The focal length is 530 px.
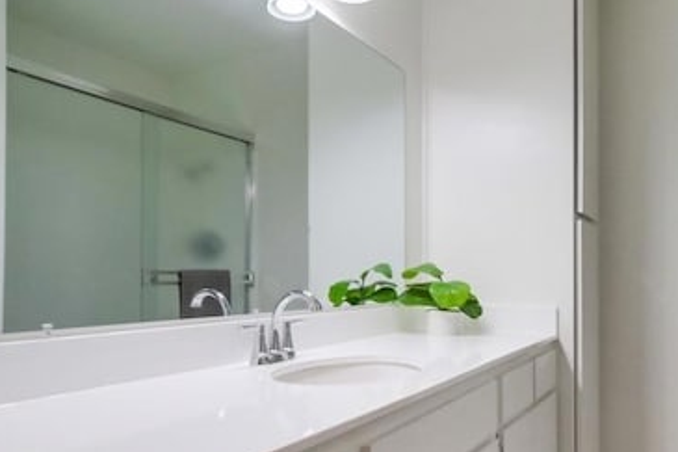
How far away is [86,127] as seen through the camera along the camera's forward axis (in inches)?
42.5

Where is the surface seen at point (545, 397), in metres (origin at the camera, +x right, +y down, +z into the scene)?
(0.71, 0.59, 1.72)

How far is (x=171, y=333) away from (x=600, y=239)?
74.7 inches

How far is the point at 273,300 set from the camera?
58.7 inches

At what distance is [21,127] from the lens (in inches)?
38.5

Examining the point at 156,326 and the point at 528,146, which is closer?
the point at 156,326

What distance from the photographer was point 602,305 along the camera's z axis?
7.33 feet

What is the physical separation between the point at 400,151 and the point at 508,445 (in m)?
1.21

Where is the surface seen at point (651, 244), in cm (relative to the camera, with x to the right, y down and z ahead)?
(132, 8, 216)

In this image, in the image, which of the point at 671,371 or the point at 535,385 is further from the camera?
the point at 671,371

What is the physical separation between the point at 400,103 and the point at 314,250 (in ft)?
2.64

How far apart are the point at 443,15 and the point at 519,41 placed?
0.38 meters

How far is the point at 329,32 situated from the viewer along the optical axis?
70.6 inches

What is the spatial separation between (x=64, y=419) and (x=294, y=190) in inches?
38.9

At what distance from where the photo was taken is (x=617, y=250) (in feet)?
7.30

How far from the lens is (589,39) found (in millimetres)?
2122

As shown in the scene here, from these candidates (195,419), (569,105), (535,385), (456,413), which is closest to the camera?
(195,419)

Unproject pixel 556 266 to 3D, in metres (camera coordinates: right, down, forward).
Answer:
(0.81, 0.16, 1.90)

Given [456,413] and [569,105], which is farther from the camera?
[569,105]

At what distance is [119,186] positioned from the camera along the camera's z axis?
3.69 ft

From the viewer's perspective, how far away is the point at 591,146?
6.85 ft

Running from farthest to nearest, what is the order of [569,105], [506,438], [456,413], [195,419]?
[569,105], [506,438], [456,413], [195,419]

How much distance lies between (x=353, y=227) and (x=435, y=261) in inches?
19.1
